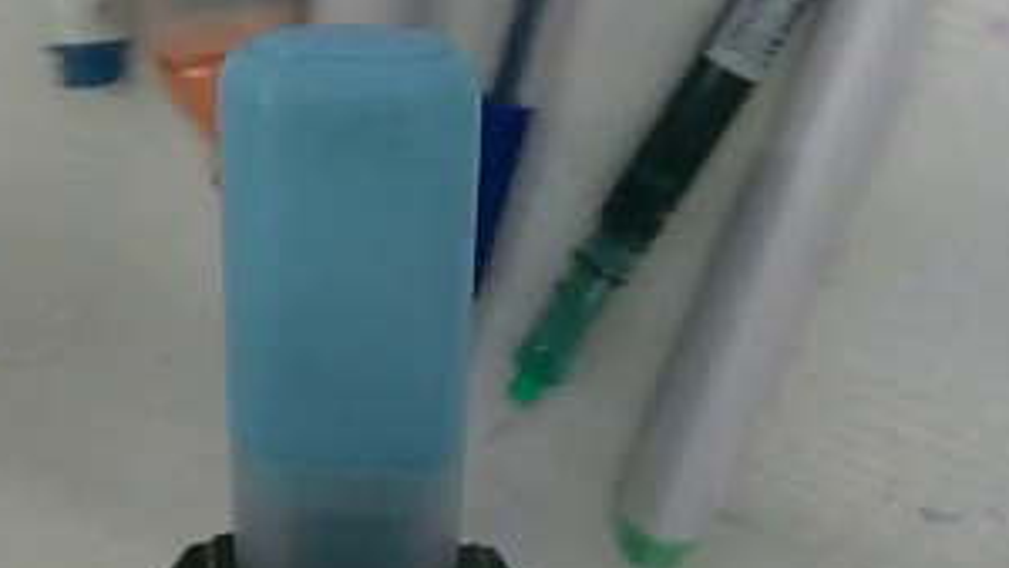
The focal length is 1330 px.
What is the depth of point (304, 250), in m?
0.12
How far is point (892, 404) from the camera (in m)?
0.19
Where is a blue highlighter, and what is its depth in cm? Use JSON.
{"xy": [351, 132], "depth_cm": 11.4}
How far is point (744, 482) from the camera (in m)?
0.20
